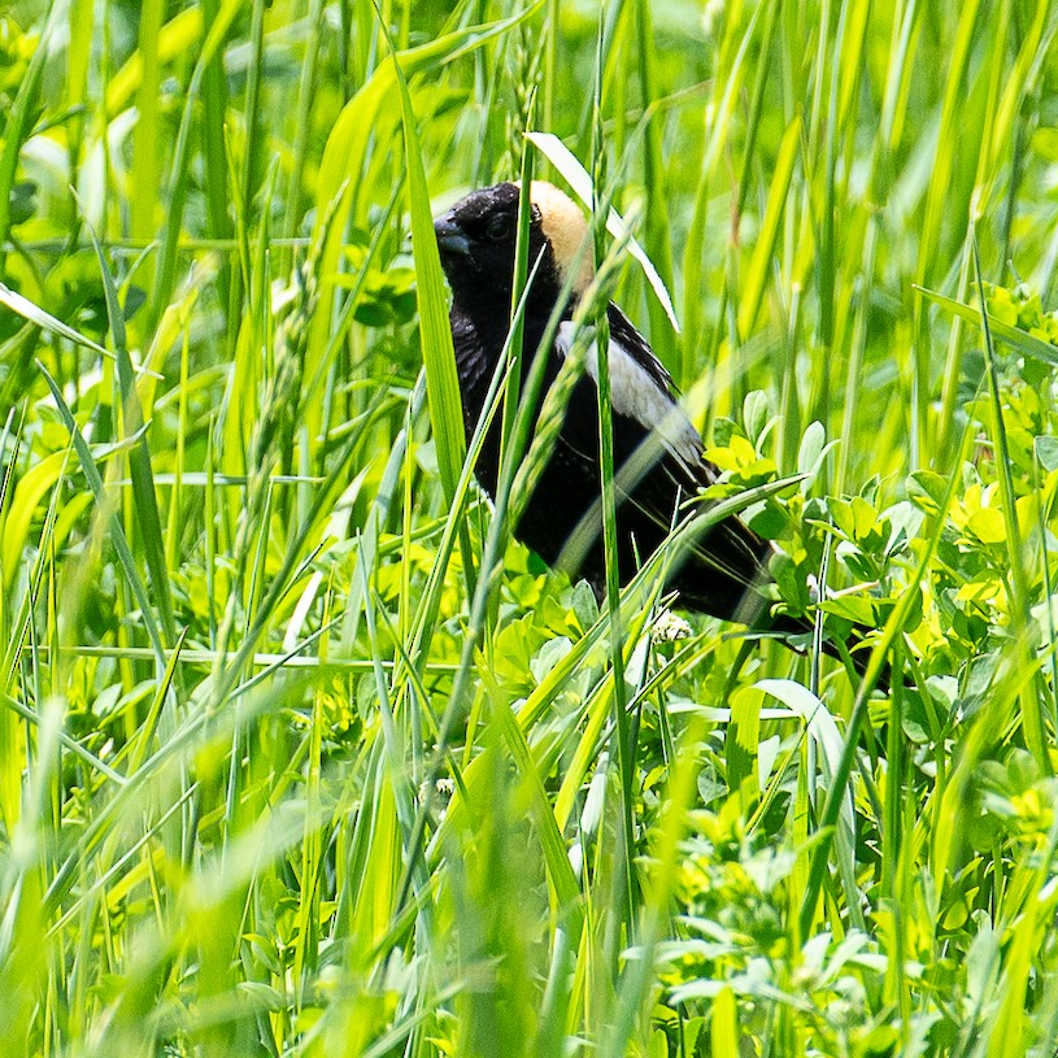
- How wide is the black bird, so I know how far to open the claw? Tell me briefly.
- Around 5.2 cm across.
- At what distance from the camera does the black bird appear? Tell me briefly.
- Roughly 60.3 cm from the viewpoint.
